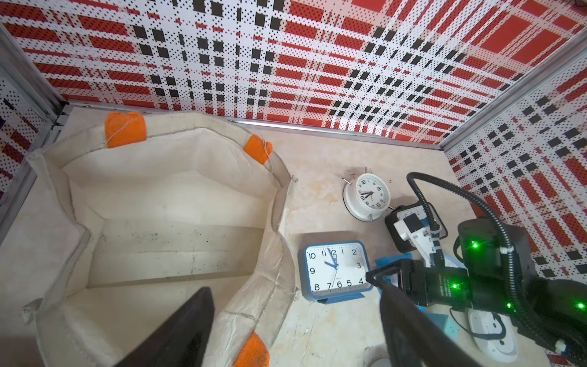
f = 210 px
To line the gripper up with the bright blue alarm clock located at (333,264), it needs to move 8 cm to the right.
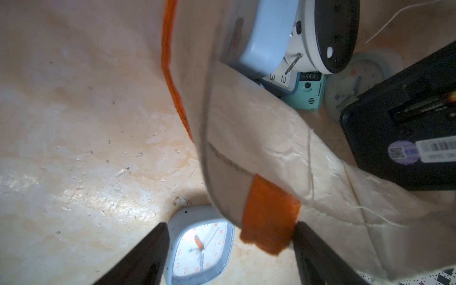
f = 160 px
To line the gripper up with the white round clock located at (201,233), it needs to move 4 cm to the left.
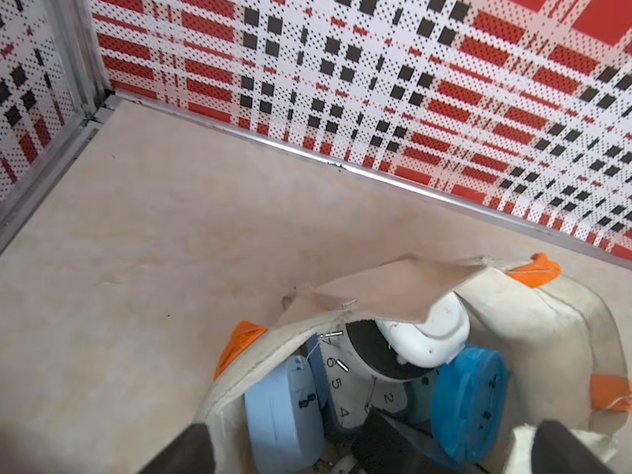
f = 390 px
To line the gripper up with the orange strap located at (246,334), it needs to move 8 cm to the left.
